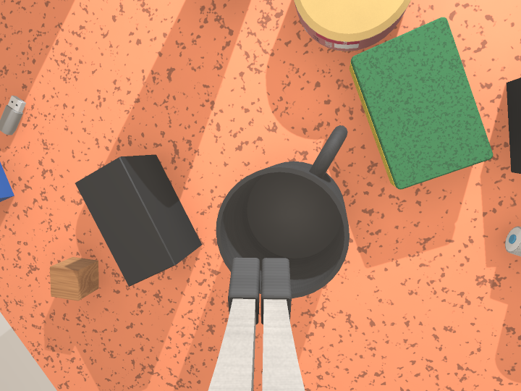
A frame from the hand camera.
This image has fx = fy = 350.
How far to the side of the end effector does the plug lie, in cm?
24.3 left
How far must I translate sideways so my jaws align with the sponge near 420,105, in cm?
10.8 right
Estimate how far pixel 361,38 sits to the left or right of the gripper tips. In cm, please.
6.6 right
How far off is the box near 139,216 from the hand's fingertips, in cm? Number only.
16.8
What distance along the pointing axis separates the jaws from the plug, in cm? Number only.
22.4
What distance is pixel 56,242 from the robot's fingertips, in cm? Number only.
30.9
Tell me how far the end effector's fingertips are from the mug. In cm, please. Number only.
17.4
